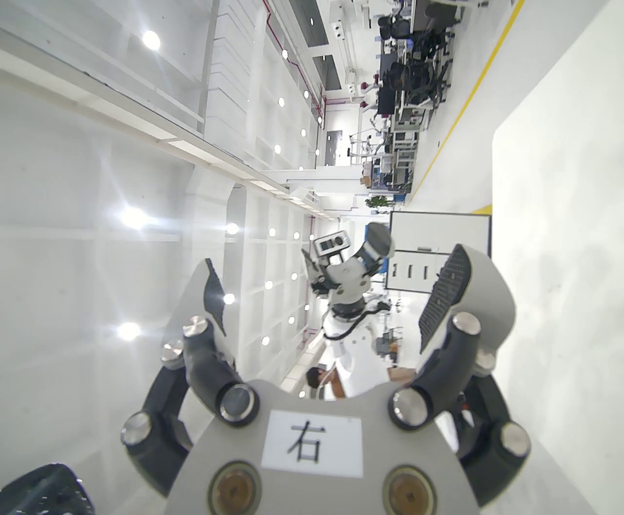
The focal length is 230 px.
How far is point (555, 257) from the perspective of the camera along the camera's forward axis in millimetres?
334

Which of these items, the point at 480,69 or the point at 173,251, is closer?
the point at 480,69

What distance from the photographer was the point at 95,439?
2.563 metres

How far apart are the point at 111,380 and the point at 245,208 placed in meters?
3.334

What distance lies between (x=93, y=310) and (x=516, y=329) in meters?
3.817

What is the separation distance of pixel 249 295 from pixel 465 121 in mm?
4697

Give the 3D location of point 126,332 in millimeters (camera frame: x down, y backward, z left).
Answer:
(1188, -2958, 2559)

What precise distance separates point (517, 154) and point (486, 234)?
147.7cm

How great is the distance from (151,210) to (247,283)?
233.0 cm

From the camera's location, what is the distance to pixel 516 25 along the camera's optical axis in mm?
1639

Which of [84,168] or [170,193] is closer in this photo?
[84,168]

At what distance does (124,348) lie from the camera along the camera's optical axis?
2936mm

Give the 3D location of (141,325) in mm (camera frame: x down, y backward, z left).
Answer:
(1140, -3150, 2473)

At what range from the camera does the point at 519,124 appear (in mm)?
432

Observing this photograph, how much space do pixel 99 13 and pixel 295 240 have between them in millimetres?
5358

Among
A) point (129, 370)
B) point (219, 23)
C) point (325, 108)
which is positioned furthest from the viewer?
point (325, 108)

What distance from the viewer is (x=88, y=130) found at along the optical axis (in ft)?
7.761

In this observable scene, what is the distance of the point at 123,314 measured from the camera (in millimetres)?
2931

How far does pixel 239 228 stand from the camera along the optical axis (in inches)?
182.56

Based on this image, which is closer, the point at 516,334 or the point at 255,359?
the point at 516,334

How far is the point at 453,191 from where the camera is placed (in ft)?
10.720

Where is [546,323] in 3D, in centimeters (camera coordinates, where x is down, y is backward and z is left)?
(12.4, -34.6, -35.7)

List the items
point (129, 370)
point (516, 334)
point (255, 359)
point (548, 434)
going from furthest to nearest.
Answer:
1. point (255, 359)
2. point (129, 370)
3. point (516, 334)
4. point (548, 434)
